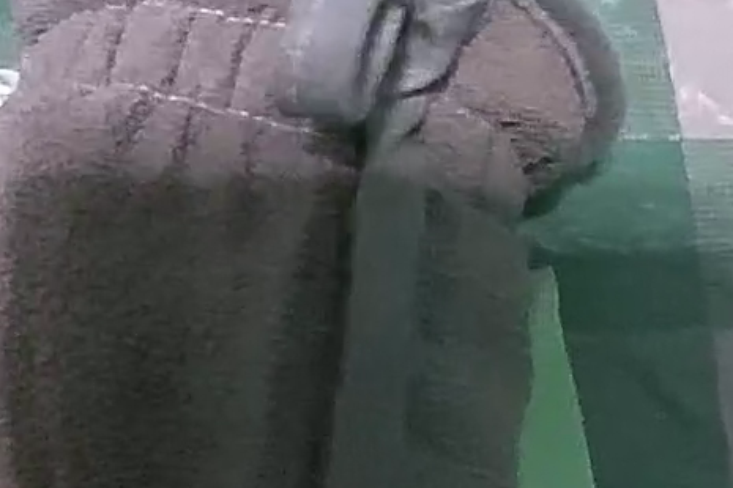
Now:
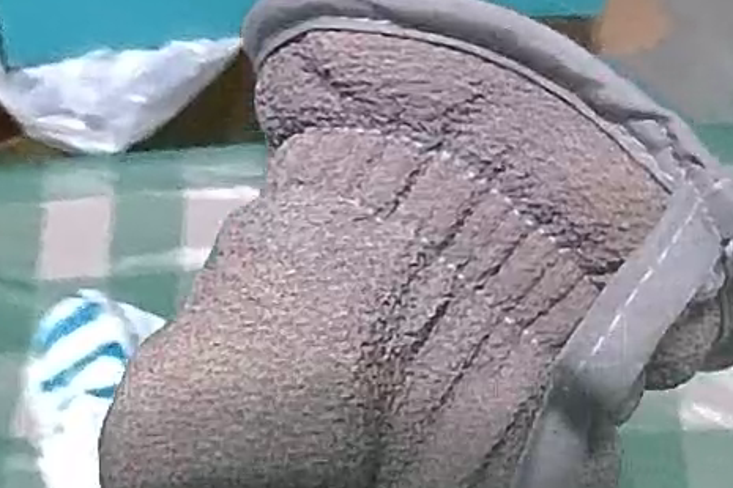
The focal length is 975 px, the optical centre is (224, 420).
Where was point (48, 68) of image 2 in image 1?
out of view
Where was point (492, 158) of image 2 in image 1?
moved
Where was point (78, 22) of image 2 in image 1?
out of view
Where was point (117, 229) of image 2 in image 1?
out of view
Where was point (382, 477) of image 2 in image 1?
moved
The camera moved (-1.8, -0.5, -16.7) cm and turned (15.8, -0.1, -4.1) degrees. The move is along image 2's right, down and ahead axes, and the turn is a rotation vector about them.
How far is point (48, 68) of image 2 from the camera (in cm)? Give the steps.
Match in image 1: out of view, so can't triangulate
Estimated depth: about 53.6 cm
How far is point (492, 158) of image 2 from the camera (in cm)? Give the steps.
Match in image 1: it moved, so can't triangulate
Estimated depth: about 11.4 cm
